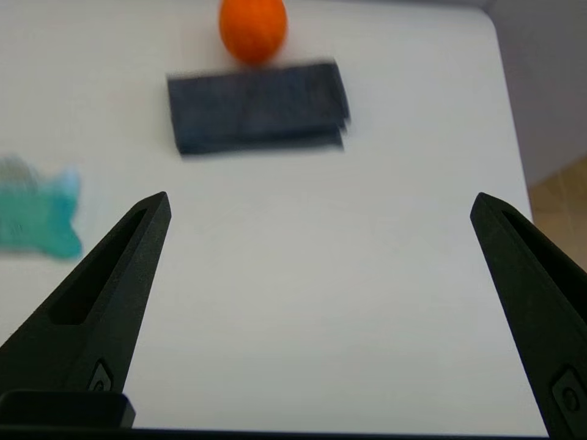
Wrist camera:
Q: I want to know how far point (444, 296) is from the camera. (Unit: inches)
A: 15.7 in
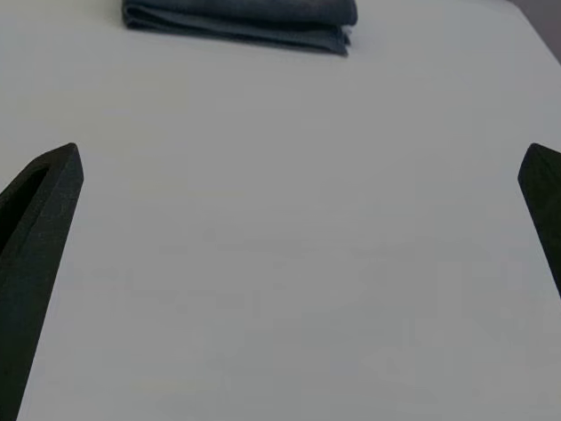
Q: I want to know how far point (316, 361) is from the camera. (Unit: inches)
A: 9.2 in
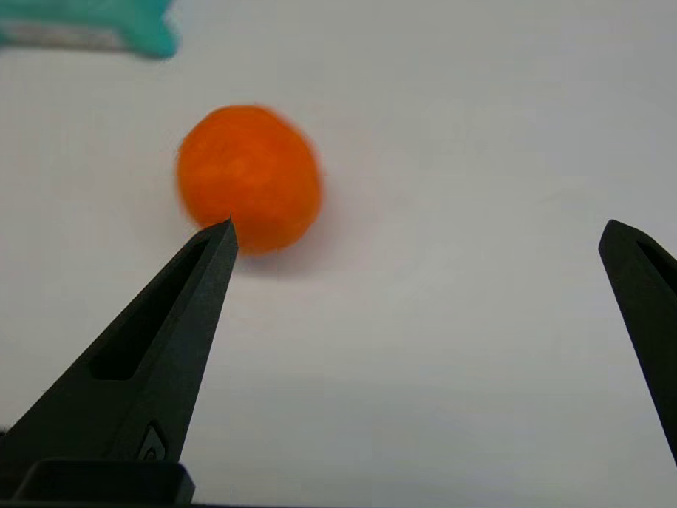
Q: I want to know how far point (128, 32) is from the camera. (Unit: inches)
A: 12.9 in
